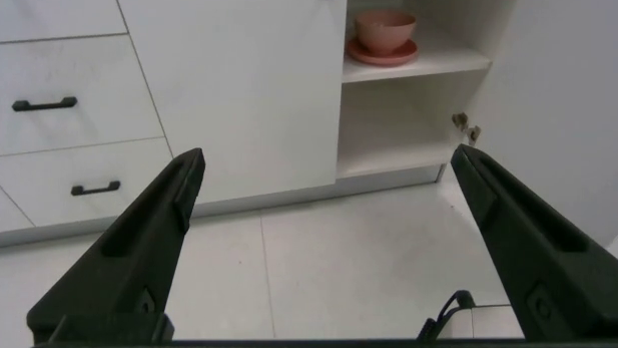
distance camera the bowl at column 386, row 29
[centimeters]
Approx. 73.3 centimeters.
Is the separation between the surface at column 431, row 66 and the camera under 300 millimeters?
No.
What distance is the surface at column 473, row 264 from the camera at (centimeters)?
Approx. 82.6 centimeters.
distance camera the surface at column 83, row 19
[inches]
Approx. 21.5 inches.
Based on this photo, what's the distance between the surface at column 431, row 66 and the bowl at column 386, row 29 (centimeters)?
Approx. 13.3 centimeters.
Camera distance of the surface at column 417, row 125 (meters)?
Approx. 1.032 meters.
